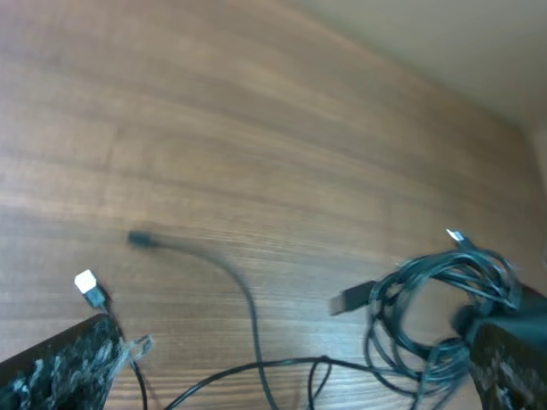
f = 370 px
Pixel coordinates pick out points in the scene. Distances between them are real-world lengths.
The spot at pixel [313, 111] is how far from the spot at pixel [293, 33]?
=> Around 127 mm
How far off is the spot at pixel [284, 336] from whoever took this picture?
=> Around 395 mm
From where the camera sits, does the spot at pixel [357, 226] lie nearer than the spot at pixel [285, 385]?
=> No
